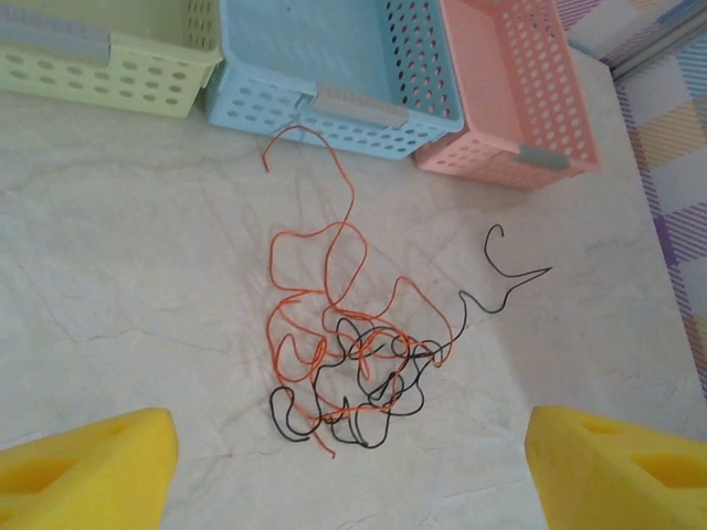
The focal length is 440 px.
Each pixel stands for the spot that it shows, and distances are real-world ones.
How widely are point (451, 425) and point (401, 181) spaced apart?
0.762 feet

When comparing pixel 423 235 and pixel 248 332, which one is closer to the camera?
pixel 248 332

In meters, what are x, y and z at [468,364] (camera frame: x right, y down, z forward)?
(0.114, 0.093, 0.407)

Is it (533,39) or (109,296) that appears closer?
(109,296)

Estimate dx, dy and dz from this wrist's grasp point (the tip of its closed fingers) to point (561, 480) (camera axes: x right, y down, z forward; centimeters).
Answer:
(3.9, 0.5, -1.3)

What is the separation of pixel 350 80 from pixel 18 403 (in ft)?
1.223

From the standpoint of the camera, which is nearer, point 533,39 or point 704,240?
point 533,39

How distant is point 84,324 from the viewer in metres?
0.263

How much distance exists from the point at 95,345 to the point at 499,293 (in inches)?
14.56

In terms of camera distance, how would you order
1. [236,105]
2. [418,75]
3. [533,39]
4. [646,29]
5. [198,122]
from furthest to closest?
[646,29] > [533,39] > [418,75] > [198,122] > [236,105]

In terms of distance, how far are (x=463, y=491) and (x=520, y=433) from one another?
91mm

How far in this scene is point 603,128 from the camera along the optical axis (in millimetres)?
689

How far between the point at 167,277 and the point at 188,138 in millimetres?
111

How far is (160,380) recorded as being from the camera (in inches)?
10.84

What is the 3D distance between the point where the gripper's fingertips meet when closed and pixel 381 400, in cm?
26.9

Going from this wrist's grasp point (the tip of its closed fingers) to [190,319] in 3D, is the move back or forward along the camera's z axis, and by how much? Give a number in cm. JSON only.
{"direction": "forward", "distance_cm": 20.2}

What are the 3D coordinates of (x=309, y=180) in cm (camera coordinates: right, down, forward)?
(-3.2, -7.4, 37.6)

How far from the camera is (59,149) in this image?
283 millimetres

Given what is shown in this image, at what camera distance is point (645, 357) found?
1.850 feet

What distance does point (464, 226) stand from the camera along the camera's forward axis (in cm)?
45.8

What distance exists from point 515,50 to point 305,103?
39.6cm

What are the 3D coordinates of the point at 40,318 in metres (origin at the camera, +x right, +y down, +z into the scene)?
(-0.181, 0.031, 0.253)

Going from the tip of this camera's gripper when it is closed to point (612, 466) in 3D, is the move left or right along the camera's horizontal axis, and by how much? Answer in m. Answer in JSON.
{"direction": "right", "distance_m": 0.040}

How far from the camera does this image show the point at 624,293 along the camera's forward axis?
58.1cm

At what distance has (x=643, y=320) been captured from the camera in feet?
1.922

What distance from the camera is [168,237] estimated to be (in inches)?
11.92

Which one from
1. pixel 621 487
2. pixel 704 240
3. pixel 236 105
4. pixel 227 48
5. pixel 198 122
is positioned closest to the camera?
pixel 621 487
